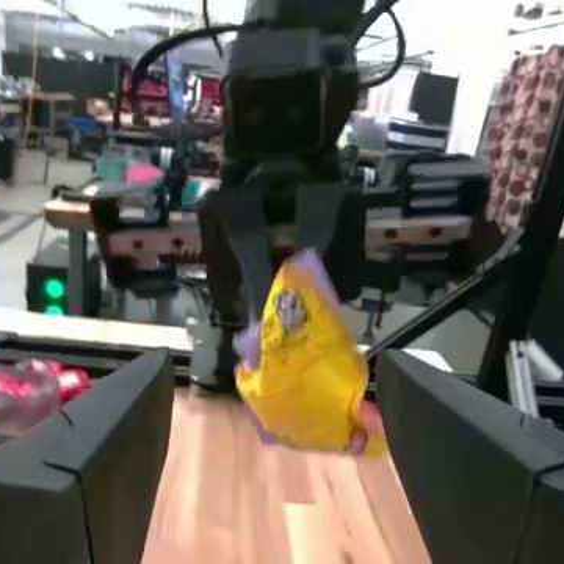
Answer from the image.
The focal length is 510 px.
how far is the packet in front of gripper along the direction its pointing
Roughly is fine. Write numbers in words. Four centimetres
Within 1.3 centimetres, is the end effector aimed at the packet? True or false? False
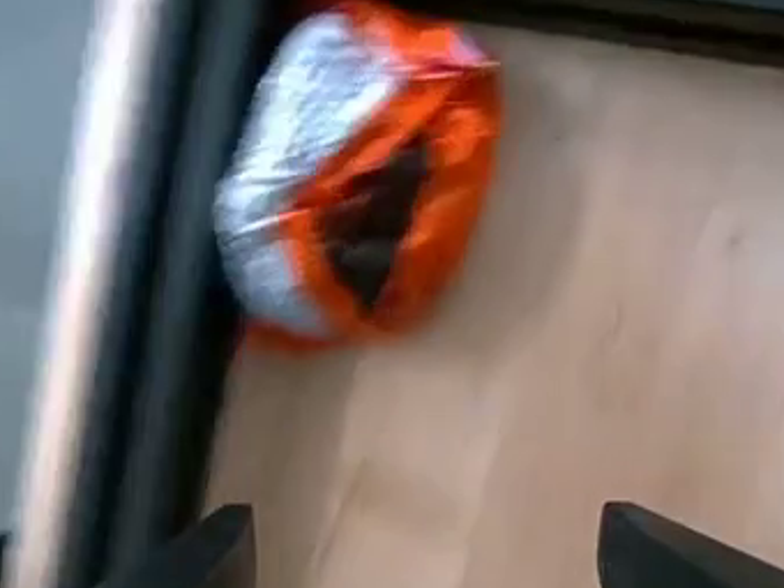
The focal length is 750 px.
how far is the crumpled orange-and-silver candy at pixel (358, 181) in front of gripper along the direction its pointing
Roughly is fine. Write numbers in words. Two centimetres
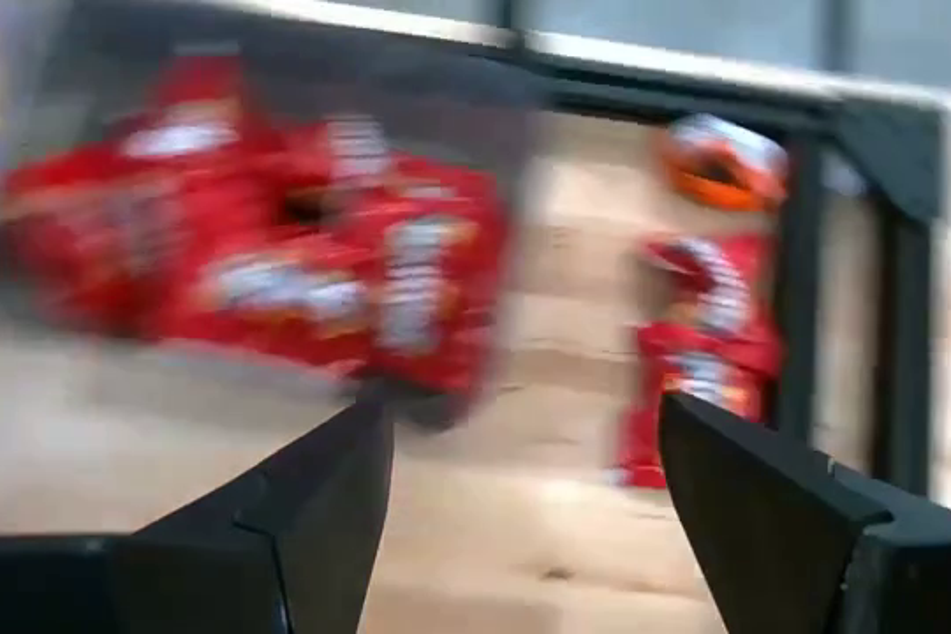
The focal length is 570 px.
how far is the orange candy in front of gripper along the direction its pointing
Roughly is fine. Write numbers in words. Nineteen centimetres
